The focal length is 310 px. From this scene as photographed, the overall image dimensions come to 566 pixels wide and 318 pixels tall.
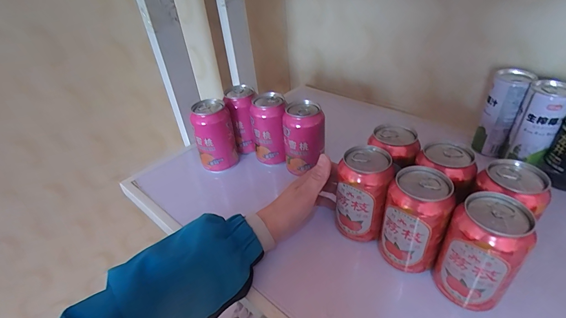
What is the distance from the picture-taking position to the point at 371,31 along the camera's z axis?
2.088 ft

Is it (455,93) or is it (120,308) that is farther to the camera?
(455,93)

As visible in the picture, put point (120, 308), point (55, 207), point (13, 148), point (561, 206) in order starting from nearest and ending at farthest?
point (120, 308) < point (561, 206) < point (13, 148) < point (55, 207)

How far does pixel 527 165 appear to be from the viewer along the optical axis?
320mm

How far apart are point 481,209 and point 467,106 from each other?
1.159ft

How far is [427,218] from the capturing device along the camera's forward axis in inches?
11.83

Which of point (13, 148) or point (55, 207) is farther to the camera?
point (55, 207)

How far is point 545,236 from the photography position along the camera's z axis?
503 millimetres

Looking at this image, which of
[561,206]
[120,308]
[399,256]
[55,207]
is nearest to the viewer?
[120,308]

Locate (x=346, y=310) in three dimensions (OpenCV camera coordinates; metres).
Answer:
(0.087, 0.207, 0.425)

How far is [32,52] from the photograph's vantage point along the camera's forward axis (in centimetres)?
59.1

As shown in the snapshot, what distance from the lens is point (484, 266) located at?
27.3 centimetres

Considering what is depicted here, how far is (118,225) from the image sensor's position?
0.87m

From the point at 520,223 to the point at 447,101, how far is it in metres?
0.38

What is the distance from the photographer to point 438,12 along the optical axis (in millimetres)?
555

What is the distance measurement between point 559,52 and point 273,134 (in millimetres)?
449

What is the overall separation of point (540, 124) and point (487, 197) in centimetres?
23.4

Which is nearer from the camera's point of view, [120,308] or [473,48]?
[120,308]

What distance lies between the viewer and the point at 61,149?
2.289 ft

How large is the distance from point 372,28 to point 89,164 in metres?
0.71

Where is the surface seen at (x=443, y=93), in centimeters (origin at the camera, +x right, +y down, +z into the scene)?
(30.6, -12.5, 58.8)

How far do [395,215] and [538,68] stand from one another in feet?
1.28

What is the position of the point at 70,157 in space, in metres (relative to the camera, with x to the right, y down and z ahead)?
(-0.491, -0.002, 0.714)
